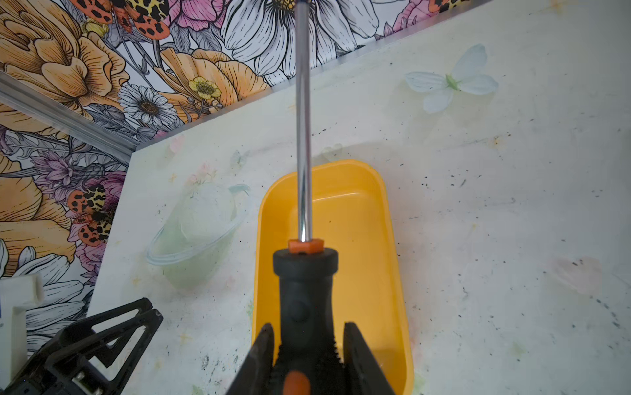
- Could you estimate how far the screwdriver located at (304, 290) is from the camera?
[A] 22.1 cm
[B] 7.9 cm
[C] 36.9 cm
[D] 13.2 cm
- B
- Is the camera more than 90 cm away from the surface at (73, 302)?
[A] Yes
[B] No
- B
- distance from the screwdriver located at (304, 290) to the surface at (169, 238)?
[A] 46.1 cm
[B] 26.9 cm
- A
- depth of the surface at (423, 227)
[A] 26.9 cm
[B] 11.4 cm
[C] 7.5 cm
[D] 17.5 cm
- A
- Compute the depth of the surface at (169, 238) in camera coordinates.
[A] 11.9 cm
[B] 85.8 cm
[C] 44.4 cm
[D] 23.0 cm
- C
